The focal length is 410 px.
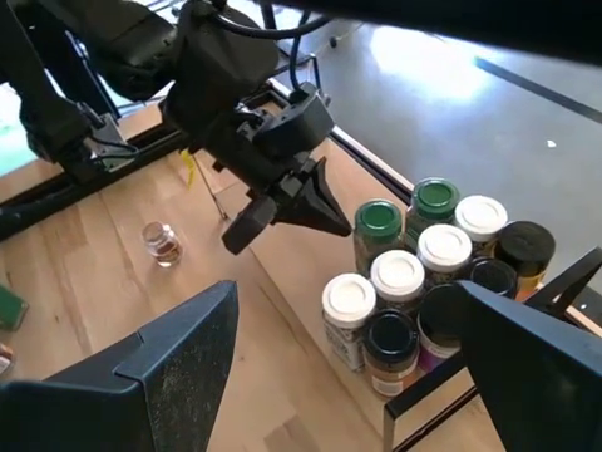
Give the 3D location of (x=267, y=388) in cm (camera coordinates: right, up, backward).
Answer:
(-3.7, -18.1, -45.1)

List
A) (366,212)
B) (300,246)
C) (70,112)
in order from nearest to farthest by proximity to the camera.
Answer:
(366,212)
(300,246)
(70,112)

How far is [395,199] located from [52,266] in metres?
0.525

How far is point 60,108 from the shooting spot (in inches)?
23.54

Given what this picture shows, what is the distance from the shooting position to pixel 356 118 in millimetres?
2018

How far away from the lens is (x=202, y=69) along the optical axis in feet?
1.020

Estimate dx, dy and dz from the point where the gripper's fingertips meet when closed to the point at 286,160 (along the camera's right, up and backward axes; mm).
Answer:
(-26, 79, -263)

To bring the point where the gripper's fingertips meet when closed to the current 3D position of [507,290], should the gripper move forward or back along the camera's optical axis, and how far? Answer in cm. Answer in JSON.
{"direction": "forward", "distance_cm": 20.9}

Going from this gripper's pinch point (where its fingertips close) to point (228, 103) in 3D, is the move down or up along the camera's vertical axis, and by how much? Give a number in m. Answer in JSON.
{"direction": "up", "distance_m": 0.118}

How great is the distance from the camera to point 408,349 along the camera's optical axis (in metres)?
0.303

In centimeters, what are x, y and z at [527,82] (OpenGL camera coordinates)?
(110.8, 70.3, -195.4)

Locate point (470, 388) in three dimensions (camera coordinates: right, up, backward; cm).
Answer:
(16.0, -15.3, -37.7)

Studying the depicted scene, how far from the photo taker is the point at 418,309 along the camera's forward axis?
0.339 metres

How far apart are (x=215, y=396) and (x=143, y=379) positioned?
34 mm

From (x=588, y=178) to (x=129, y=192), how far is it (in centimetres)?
162.3

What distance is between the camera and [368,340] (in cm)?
31.3

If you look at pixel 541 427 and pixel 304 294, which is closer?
pixel 541 427

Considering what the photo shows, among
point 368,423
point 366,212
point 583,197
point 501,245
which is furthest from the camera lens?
point 583,197

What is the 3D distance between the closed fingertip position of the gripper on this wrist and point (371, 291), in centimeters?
23.3

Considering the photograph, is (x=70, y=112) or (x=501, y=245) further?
(x=70, y=112)

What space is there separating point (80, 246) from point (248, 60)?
0.480m

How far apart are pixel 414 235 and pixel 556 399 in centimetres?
36.4

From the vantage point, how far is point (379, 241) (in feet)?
1.214

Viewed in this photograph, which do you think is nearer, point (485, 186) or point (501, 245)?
point (501, 245)

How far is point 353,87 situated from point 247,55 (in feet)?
6.594

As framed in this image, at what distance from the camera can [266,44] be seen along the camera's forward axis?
321 millimetres

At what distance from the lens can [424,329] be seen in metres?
0.319
